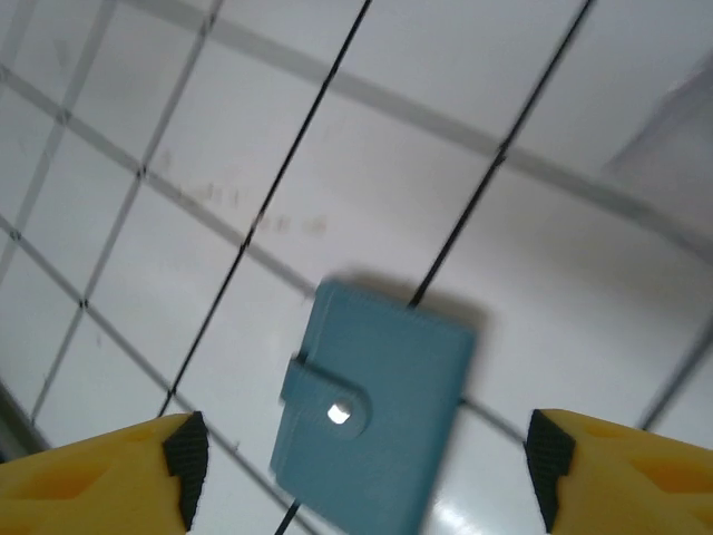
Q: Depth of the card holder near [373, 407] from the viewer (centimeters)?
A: ~19.4 cm
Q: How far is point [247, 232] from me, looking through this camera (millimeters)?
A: ~244 mm
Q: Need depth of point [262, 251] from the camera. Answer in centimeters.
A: ~23.9 cm
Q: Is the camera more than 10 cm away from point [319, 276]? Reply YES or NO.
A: YES
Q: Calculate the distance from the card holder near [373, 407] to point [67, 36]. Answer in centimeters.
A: ~35.3 cm
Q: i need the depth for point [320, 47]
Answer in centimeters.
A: ~23.3 cm
